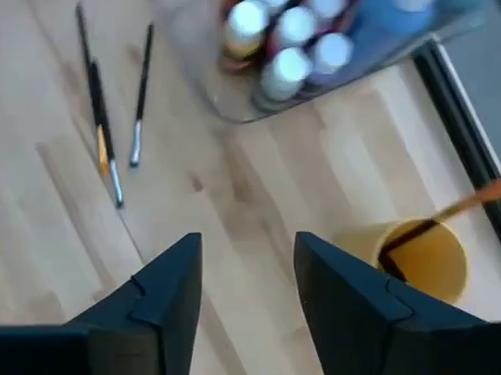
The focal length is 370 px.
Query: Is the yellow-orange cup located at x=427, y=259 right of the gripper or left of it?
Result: right
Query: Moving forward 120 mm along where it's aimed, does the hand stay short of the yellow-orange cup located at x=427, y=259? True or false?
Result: true
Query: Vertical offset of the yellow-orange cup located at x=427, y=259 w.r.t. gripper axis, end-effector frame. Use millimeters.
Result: 120 mm down
